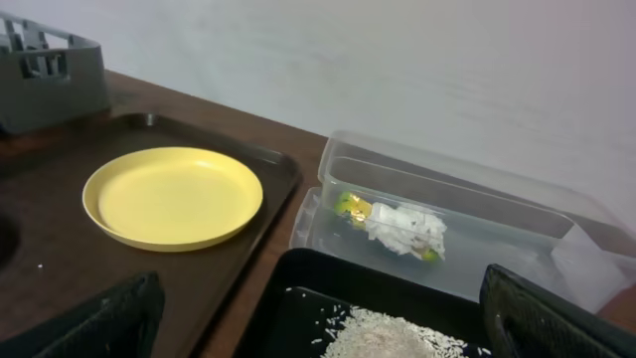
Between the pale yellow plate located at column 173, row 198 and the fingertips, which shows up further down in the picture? The fingertips are further down in the picture.
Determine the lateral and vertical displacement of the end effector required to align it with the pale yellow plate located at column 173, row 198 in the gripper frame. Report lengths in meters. It's 0.165 meters to the left and 0.105 meters down in the gripper's frame.
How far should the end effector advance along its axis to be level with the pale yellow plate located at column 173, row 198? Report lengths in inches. The pale yellow plate located at column 173, row 198: 10.1 inches.
